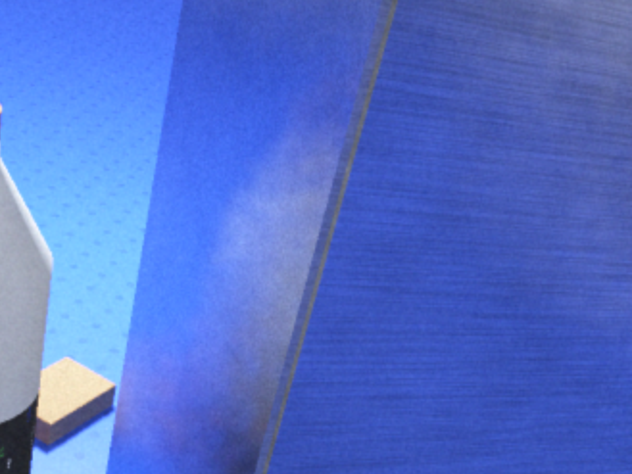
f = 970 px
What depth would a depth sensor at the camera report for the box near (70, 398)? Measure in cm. 75.2
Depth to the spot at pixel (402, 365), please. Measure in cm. 38.2
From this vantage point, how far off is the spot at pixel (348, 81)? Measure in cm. 32.5
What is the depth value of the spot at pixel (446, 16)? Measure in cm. 31.1
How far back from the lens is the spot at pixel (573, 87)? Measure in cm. 34.0
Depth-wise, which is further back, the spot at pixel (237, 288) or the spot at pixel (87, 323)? spot at pixel (87, 323)
